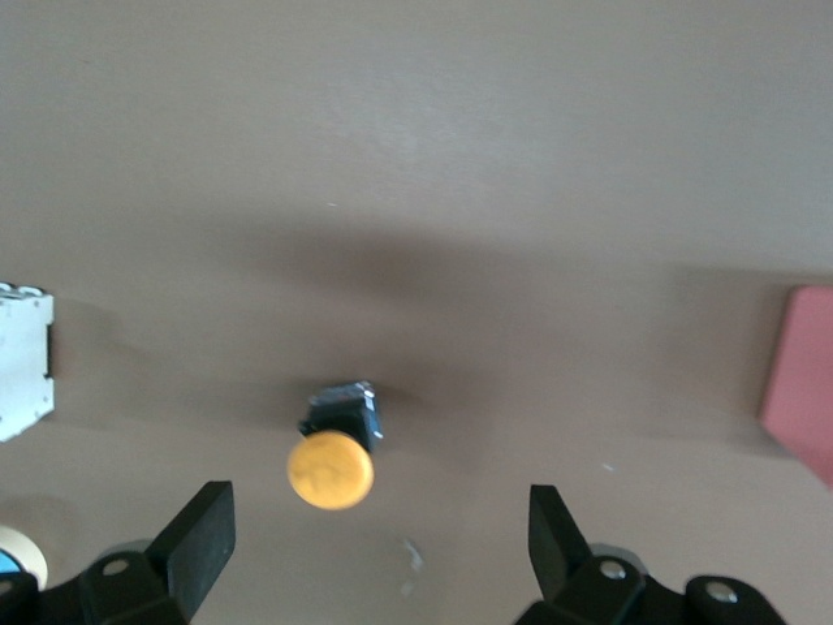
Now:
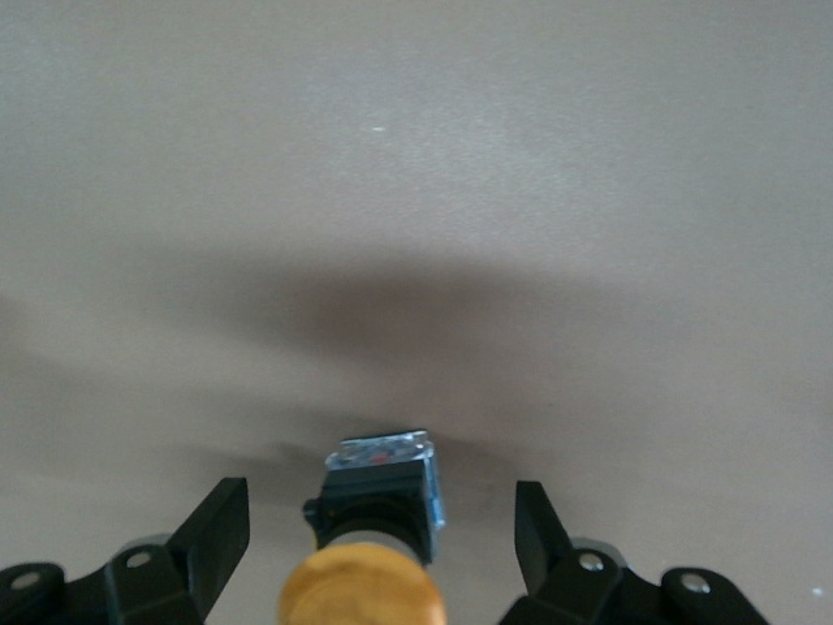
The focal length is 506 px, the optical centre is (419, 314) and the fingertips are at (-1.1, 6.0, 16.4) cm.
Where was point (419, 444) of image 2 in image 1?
[365, 390]
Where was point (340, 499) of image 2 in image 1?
[318, 420]
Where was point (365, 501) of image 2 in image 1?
[332, 420]
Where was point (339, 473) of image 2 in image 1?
[317, 406]
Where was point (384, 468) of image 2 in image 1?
[343, 402]
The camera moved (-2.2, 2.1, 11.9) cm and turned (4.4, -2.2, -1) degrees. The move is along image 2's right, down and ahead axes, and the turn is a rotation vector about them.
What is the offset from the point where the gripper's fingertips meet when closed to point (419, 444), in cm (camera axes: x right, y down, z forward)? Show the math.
Same point in image 1: (365, 390)
Lens distortion: small
With the camera's turn undone = (365, 390) rotated by (-4.4, 2.2, 1) degrees = (382, 429)
Shift in x = 382 - 419 = -37 px
Pixels from centre = 382 - 419 = -37 px
Depth = (focal length · move right - pixels from centre · move ahead) / shift = (506 · (-2.2) - (-37) · 11.9) / (-37) = (-1113.2 - (-440.3)) / (-37) = -672.9 / (-37) = 18.2 cm
Right of the camera = (x - centre x) · depth / focal length = (419 - 419) · 18.2 / 506 = 0.0 cm
Down from the camera = (y - centre y) · depth / focal length = (444 - 314) · 18.2 / 506 = 4.7 cm
From the fingertips = (right, down, depth) - fingertips = (0.0, 4.7, 18.2) - (-1.1, 6.0, 16.4) = (1.1, -1.3, 1.8) cm
Would closing now pinch that exact spot? no
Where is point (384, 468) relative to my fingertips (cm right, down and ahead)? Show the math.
Same point in image 1: (343, 402)
Lens distortion: small
With the camera's turn undone = (343, 402) rotated by (-4.4, 2.2, 1) degrees = (360, 441)
Shift in y = 441 - 468 = -27 px
Pixels from centre = 441 - 314 = 127 px
Depth = (focal length · move down - pixels from centre · move ahead) / shift = (506 · 2.1 - 127 · 11.9) / (-27) = (1062.6 - 1511.3) / (-27) = -448.7 / (-27) = 16.6 cm
Right of the camera = (x - centre x) · depth / focal length = (384 - 419) · 16.6 / 506 = -1.1 cm
Down from the camera = (y - centre y) · depth / focal length = (468 - 314) · 16.6 / 506 = 5.1 cm
From the fingertips = (right, down, depth) - fingertips = (-1.1, 5.1, 16.6) - (-1.1, 6.0, 16.4) = (0.0, -0.9, 0.2) cm
Would closing now pinch that exact spot? yes
